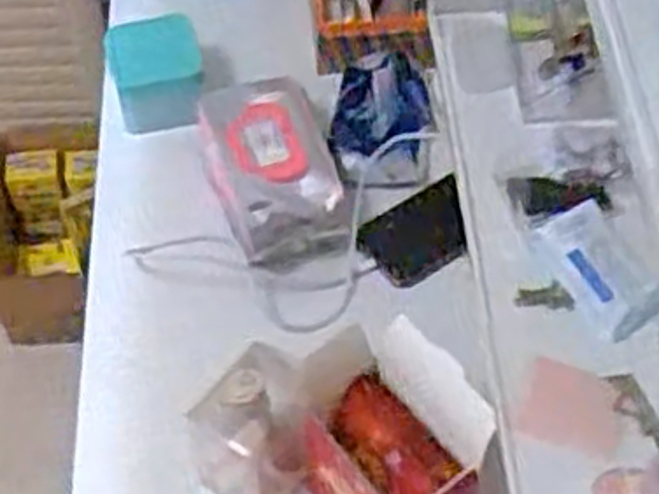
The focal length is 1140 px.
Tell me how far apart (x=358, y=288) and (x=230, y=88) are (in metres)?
0.273

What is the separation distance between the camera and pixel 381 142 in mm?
1241

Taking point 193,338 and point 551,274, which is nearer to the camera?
point 551,274

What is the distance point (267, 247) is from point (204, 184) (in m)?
0.112

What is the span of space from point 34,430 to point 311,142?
121.1 cm

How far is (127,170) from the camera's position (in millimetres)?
1256

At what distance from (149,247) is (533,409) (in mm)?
559

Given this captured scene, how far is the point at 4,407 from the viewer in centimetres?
217.4

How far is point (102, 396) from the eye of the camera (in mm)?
1113

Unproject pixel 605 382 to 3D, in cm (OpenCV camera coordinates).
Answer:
(17.1, 8.5, 72.6)

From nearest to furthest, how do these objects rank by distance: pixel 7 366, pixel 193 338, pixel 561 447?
1. pixel 561 447
2. pixel 193 338
3. pixel 7 366

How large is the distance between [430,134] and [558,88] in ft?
1.161

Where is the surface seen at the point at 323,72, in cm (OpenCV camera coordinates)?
(-0.8, -21.7, 142.9)

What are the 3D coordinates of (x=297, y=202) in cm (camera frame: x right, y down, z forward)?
(-3.3, -4.5, 114.5)

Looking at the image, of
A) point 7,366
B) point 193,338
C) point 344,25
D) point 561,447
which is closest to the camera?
point 561,447

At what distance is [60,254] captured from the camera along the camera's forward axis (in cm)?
225.4

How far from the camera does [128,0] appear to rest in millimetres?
1510

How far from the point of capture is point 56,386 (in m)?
2.184

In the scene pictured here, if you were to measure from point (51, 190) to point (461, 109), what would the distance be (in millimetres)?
1514

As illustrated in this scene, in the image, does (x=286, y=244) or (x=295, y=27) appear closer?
(x=286, y=244)

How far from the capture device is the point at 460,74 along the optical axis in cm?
91.9

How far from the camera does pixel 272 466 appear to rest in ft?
3.410
